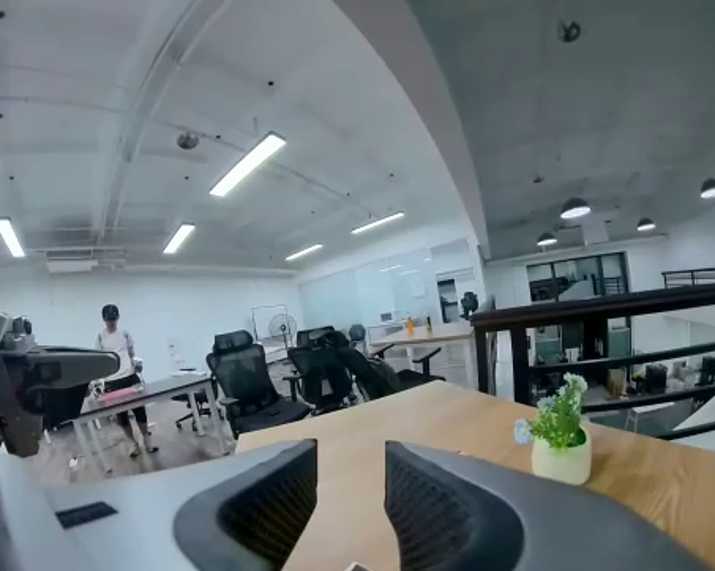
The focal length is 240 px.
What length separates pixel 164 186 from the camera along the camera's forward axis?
2.95 meters

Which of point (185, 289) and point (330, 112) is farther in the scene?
point (185, 289)

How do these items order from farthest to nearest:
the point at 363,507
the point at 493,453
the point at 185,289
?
the point at 185,289 > the point at 493,453 > the point at 363,507

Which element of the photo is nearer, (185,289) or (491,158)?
(491,158)

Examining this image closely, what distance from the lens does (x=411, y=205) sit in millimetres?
5396

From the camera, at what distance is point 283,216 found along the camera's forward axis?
16.534ft

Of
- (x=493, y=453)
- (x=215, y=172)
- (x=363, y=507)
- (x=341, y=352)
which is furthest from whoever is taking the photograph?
(x=215, y=172)

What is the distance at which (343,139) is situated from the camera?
3269 millimetres

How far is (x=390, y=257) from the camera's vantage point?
5.52 meters

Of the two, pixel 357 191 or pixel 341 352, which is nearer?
pixel 341 352

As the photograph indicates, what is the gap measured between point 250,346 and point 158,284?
12.567 feet

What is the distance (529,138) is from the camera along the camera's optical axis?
3034mm

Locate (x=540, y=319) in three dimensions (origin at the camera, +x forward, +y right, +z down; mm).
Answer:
(726, 655, 100)

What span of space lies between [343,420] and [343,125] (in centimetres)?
347.0

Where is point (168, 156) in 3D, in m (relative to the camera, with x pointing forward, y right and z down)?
(2.488, -2.402, -1.757)

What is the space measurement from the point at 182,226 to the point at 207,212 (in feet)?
4.05

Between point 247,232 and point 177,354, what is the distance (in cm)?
304.5

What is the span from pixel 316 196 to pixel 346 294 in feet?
7.72

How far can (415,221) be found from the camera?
5381mm

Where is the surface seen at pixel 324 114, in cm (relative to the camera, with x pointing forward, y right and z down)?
(274.3, -40.3, -216.6)

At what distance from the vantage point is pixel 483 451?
0.39 metres

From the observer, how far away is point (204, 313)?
4639 millimetres

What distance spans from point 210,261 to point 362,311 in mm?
3606
